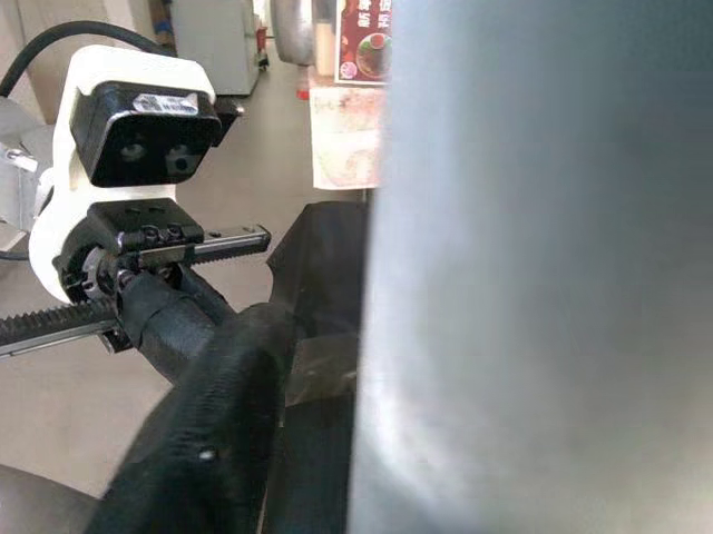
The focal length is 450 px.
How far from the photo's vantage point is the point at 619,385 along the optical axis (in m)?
0.06

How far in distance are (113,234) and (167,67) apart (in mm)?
64

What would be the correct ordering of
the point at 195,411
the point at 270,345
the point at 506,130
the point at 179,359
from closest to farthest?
the point at 506,130
the point at 195,411
the point at 270,345
the point at 179,359

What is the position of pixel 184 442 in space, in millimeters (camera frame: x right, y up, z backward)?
(-24, -25, -62)

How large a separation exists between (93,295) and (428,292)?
17.6 cm

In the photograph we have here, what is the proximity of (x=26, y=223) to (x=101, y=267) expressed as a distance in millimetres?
81

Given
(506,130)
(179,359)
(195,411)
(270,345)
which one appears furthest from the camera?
(179,359)

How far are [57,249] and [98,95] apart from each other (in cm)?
6.9

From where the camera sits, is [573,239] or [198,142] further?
[198,142]

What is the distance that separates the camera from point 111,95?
0.491 ft

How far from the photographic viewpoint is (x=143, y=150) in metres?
0.17

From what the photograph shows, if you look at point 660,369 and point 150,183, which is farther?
point 150,183

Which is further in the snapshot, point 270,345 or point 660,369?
point 270,345

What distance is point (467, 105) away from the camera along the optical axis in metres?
0.04

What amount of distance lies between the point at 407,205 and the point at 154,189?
169 millimetres

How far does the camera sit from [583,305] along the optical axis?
5.2 centimetres

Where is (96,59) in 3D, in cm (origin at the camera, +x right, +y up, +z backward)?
(-8.7, 6.8, -14.9)

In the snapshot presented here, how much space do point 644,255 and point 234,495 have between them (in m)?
0.06

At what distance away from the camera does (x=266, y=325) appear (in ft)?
0.29

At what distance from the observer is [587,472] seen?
0.06m

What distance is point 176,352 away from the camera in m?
0.15

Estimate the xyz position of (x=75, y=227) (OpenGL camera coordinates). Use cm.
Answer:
(-11.2, 1.4, -17.8)

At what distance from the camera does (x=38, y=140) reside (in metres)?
0.23
